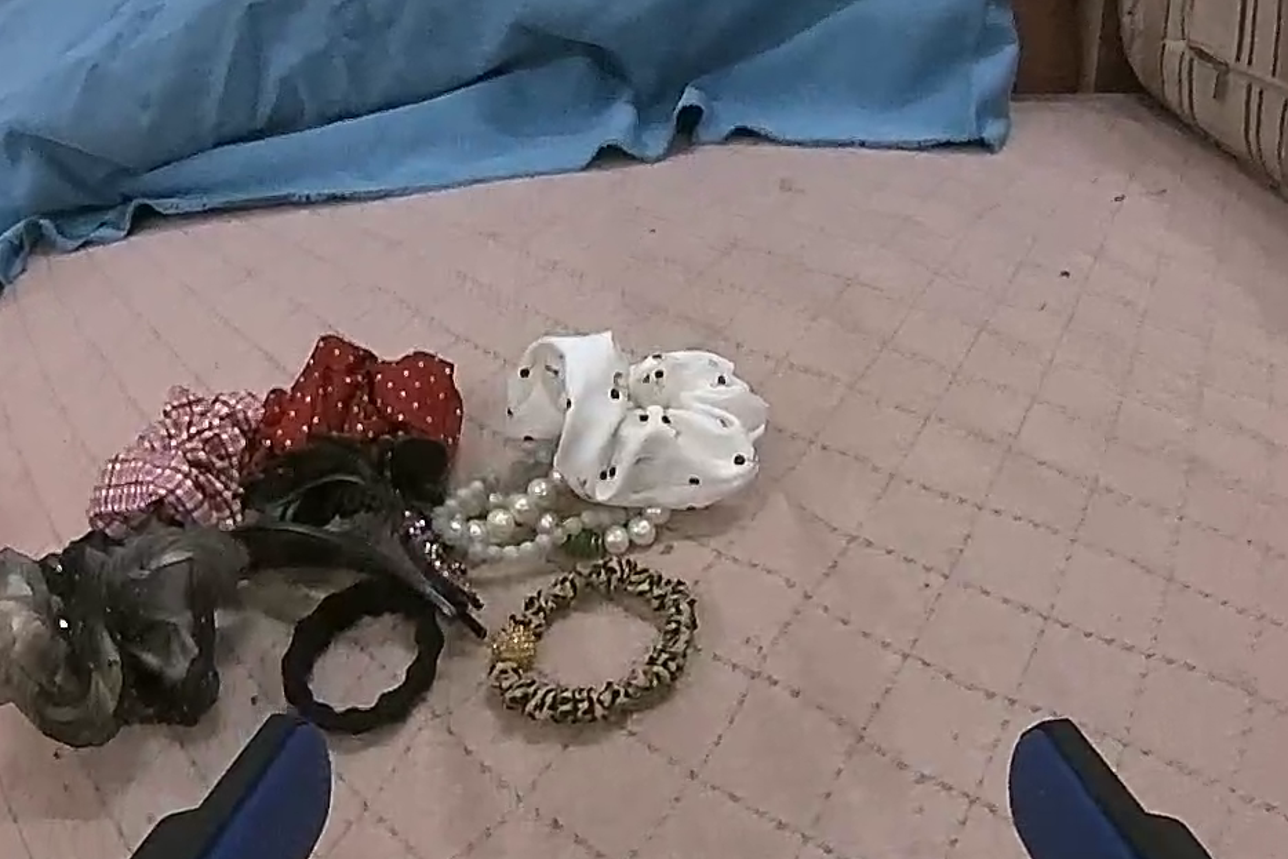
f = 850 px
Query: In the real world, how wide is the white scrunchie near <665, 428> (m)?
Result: 0.083 m
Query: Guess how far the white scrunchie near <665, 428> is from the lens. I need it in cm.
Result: 26.2 cm
